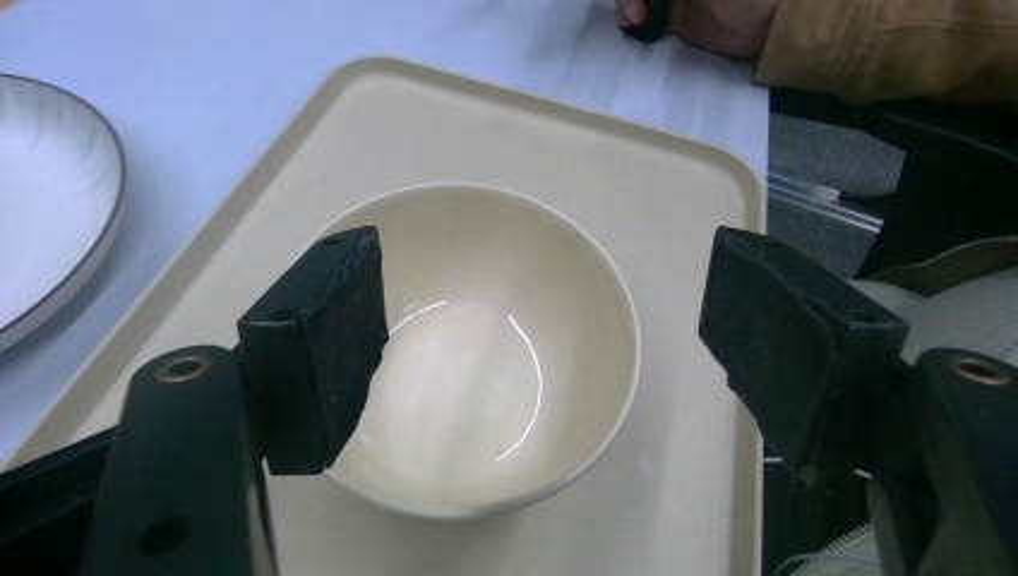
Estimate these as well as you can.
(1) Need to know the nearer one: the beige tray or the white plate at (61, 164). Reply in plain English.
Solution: Looking at the beige tray and the white plate at (61, 164), the camera sits closer to the beige tray.
